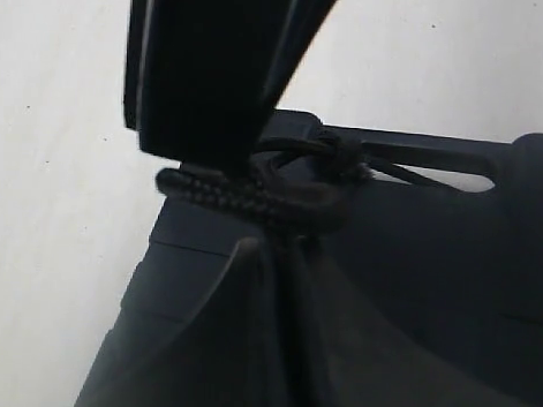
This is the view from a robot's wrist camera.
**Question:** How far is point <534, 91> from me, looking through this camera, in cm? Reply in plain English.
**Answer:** About 37 cm.

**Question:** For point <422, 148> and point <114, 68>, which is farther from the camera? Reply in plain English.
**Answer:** That would be point <114, 68>.

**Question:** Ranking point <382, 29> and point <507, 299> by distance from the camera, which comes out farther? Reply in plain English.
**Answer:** Point <382, 29>.

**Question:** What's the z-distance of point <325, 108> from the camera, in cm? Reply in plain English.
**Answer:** It's 42 cm away.

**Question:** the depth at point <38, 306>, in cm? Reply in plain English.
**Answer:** Roughly 41 cm from the viewpoint.

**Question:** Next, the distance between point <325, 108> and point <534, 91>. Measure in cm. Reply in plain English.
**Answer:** Close to 14 cm.

